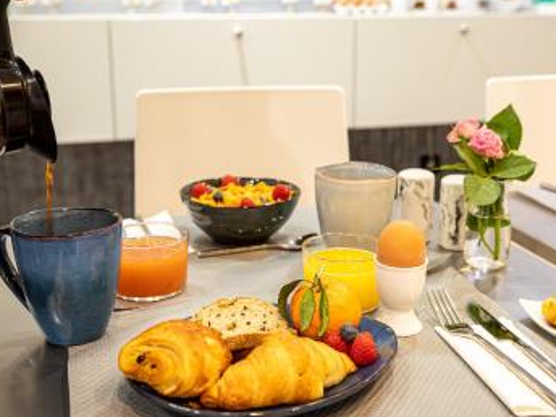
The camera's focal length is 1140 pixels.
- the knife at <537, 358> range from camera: 38 inches.
